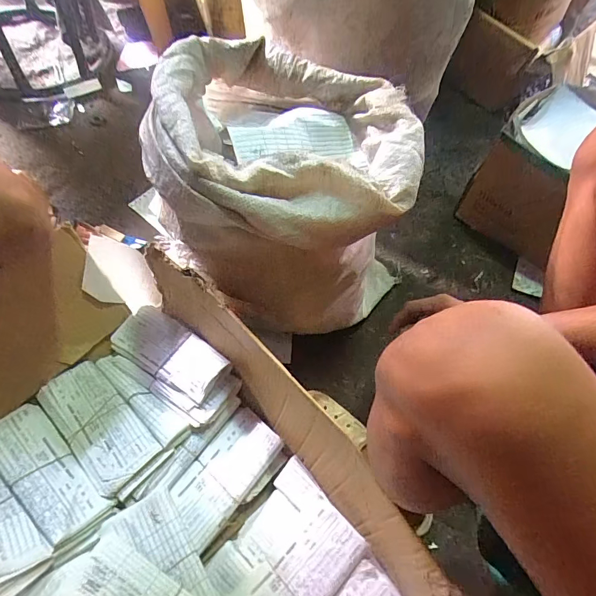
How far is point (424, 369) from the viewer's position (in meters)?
0.241

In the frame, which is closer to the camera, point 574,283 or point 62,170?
point 574,283

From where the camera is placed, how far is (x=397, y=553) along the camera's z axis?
458 millimetres

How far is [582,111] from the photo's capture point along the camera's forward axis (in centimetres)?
80.7

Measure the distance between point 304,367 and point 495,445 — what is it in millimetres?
549

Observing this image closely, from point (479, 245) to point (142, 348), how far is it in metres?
0.731

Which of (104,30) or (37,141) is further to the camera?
(104,30)

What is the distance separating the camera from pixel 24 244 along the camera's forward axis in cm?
46.0

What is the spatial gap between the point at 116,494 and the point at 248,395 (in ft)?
0.739

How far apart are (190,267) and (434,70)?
0.625m

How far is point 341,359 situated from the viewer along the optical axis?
78.7 cm

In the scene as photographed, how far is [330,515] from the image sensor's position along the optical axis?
0.539 metres

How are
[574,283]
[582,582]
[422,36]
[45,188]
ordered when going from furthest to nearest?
1. [45,188]
2. [422,36]
3. [574,283]
4. [582,582]

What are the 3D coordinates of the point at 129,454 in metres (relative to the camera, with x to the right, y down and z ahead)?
(-0.238, 0.222, 0.568)

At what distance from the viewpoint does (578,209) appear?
1.625ft

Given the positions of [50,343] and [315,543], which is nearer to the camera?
[315,543]

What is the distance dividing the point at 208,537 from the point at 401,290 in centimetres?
56.6

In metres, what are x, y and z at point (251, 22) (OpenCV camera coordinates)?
(-0.068, -0.401, 0.584)

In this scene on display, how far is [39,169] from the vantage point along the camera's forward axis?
0.857 metres

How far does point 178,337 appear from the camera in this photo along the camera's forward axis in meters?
0.667

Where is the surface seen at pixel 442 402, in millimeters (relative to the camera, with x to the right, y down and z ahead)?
(84, 60, 232)

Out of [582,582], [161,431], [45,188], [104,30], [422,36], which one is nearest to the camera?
[582,582]

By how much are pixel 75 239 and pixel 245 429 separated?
37.8cm
